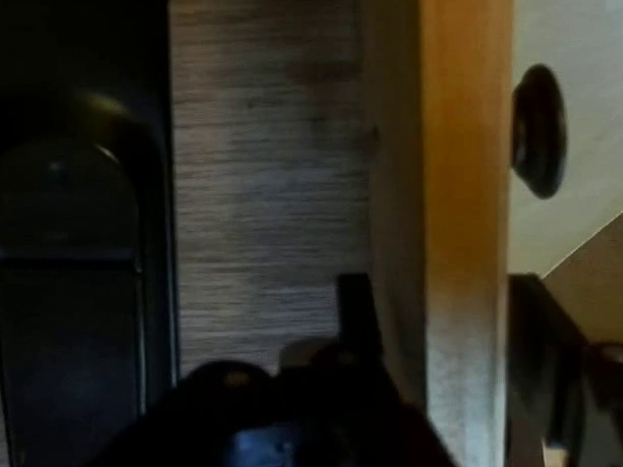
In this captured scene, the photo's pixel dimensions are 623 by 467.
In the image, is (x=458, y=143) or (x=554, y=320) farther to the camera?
(x=554, y=320)

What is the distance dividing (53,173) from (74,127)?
0.012 m

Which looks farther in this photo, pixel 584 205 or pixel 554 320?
pixel 584 205

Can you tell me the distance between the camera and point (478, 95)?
0.108 m

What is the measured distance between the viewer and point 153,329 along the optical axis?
0.187 meters

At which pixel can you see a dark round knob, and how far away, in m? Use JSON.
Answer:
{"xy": [540, 131], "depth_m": 0.159}

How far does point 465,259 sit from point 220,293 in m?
0.106

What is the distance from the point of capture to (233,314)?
8.39 inches

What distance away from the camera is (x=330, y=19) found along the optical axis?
0.607ft

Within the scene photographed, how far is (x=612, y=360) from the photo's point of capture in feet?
0.414

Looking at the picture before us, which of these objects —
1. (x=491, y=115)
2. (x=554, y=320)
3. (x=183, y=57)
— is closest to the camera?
(x=491, y=115)

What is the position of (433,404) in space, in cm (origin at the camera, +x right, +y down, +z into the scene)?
(2.0, 2.9, 12.6)

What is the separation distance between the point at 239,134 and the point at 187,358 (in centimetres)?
6.8

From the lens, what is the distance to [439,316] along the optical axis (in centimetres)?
12.0

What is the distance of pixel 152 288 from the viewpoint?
18.4 centimetres

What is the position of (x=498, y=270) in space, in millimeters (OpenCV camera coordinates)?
(30, 6, 119)

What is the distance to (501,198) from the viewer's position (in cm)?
11.5
